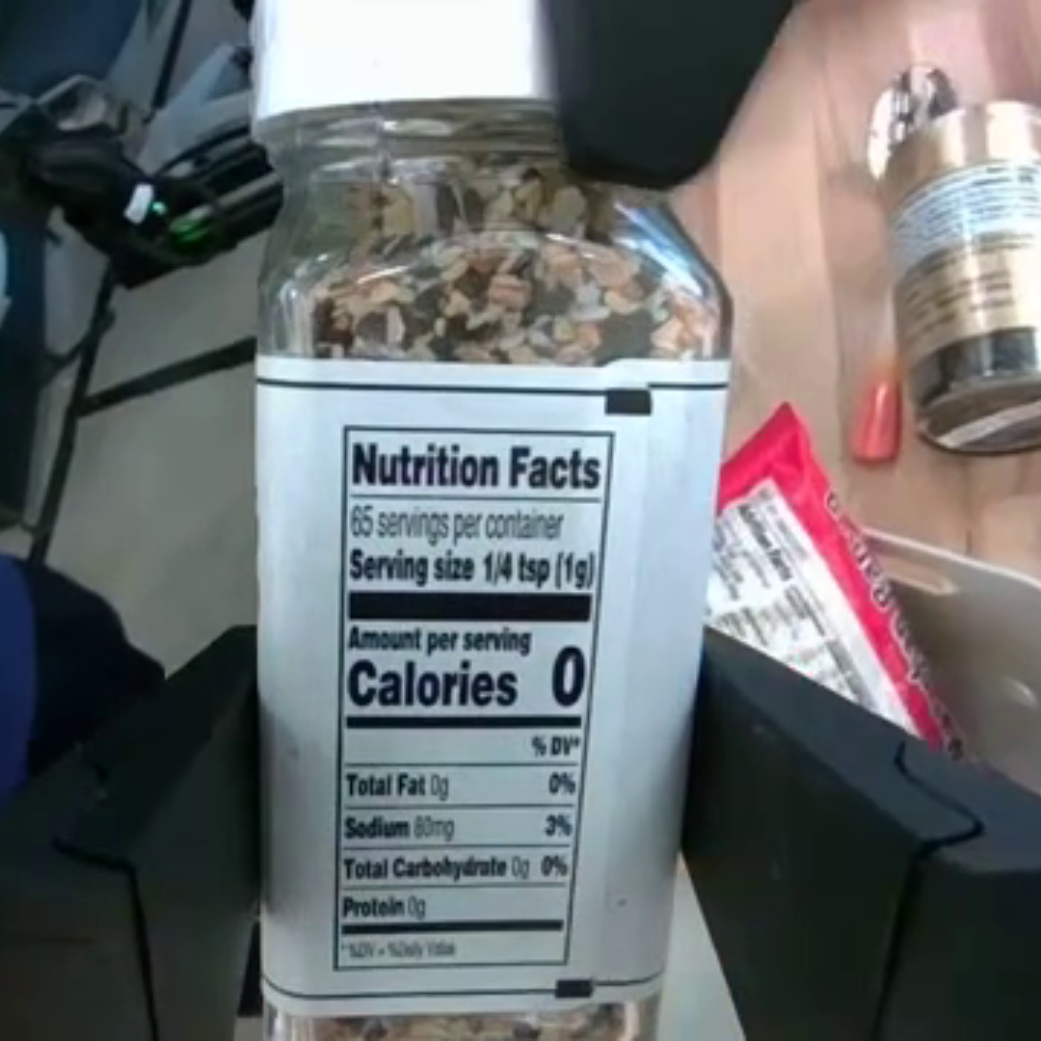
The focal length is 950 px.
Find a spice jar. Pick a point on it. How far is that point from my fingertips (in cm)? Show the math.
Where the fingertips would meet: pixel (481, 677), depth: about 10.9 cm
Spice jar: pixel (490, 550), depth: about 8.1 cm
Ahead = object depth - fingertip depth = 8.1 - 10.9 = -2.8 cm
Right of the fingertips: about -0.2 cm
Down from the fingertips: about -1.6 cm
Straight-line distance = sqrt(ahead^2 + right^2 + down^2) = sqrt((-2.8)^2 + (-0.2)^2 + (-1.6)^2) = 3.2 cm
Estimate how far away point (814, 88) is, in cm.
44.1
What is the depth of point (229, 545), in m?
1.851
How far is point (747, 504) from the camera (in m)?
0.267
